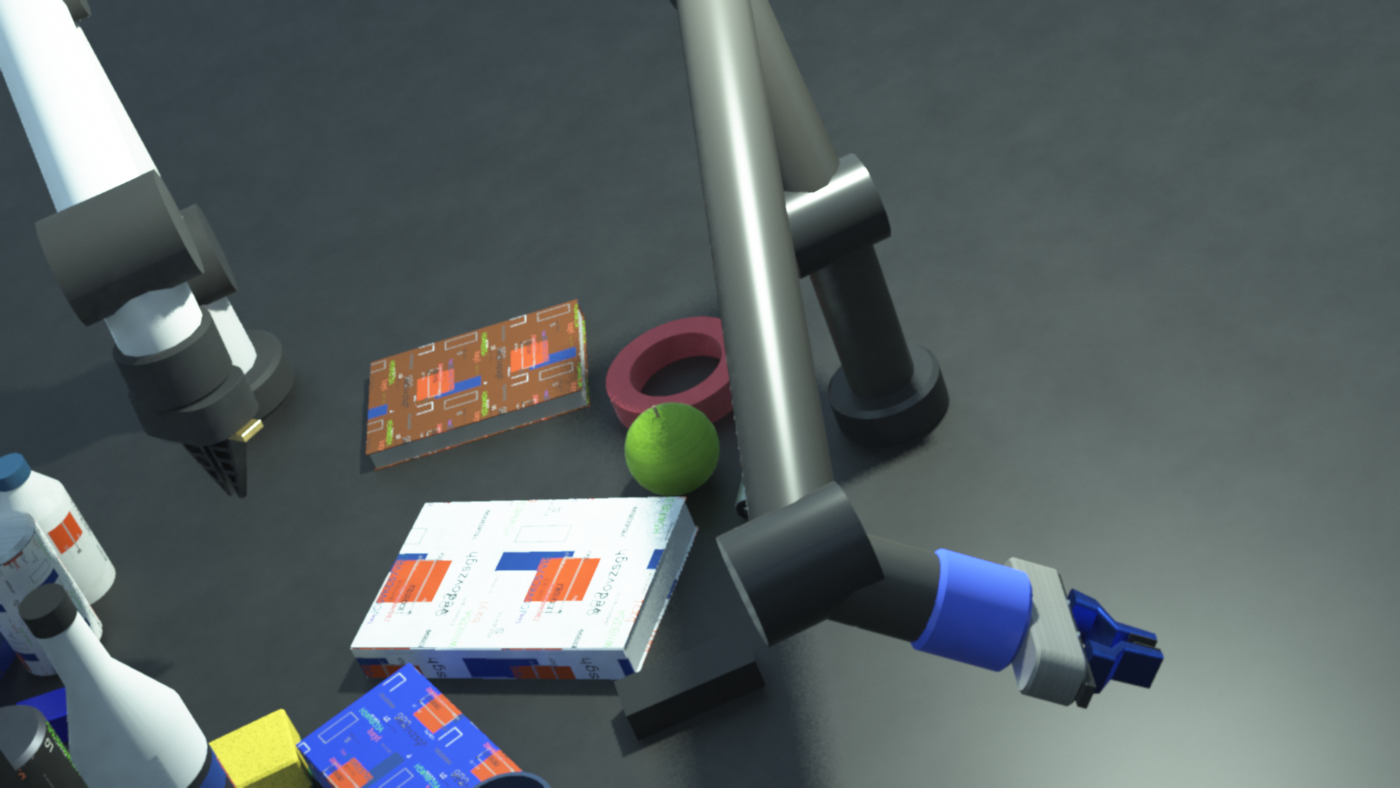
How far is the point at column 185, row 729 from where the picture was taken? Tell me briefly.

Close to 1.57m.

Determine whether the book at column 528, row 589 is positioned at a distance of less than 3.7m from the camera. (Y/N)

Y

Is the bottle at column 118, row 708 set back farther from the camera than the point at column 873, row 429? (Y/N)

N

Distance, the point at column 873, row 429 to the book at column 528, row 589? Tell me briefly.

Close to 0.28m.

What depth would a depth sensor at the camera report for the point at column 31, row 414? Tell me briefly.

Roughly 2.26m.

